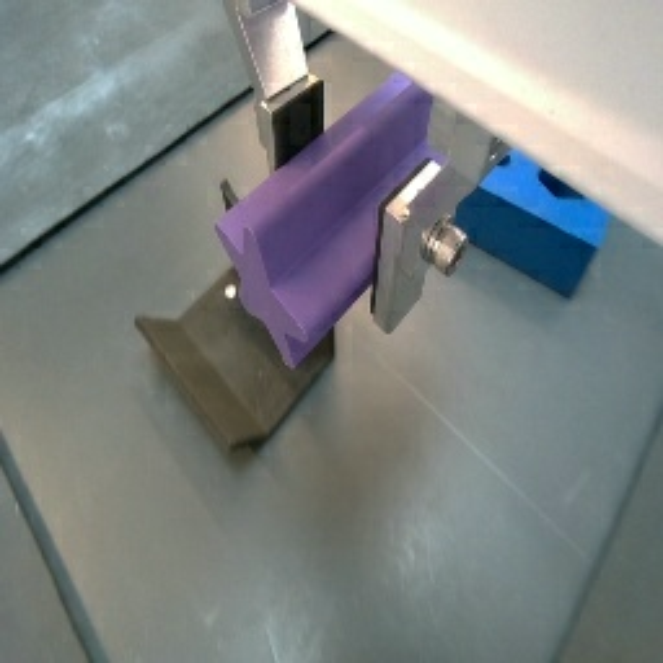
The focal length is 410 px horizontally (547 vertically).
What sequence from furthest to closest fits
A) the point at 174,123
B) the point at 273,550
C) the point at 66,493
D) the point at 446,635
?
the point at 174,123 > the point at 66,493 > the point at 273,550 > the point at 446,635

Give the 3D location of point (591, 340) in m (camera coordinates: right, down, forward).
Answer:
(0.224, 0.006, 0.336)

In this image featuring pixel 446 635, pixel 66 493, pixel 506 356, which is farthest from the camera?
pixel 506 356

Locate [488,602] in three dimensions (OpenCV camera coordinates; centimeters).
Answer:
(10.4, 12.9, 25.4)

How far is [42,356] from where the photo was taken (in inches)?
13.73

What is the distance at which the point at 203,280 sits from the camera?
0.380 meters

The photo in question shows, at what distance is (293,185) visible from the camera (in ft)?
0.413

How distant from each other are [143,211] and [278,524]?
291mm

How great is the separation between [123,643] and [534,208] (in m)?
0.386

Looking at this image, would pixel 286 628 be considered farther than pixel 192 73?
No

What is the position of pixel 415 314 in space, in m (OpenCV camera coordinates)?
(0.080, -0.011, 0.354)

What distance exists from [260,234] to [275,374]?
0.209m

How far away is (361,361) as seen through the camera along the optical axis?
335mm

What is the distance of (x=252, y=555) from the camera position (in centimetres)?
27.2

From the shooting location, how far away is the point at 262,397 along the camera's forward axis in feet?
1.037

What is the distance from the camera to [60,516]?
0.944ft

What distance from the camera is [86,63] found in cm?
42.4

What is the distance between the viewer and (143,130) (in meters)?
0.447

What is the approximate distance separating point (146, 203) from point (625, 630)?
471mm

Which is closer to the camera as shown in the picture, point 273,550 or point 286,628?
point 286,628

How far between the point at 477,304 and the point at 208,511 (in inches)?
10.07

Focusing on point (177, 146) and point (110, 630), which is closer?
point (110, 630)

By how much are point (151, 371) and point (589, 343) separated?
1.203 feet
